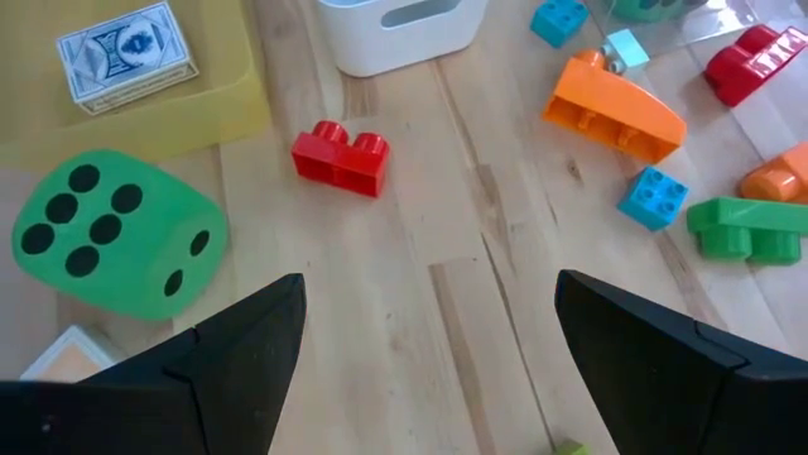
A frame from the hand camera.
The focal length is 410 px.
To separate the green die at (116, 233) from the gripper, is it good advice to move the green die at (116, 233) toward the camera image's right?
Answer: no
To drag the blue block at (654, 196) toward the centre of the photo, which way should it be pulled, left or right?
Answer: left
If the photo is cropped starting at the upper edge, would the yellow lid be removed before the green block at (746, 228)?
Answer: yes
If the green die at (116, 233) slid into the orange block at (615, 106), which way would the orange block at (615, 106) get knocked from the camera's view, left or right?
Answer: right
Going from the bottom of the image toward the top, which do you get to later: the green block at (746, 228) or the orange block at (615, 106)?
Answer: the orange block
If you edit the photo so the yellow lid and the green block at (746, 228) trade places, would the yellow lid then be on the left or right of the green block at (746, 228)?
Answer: right
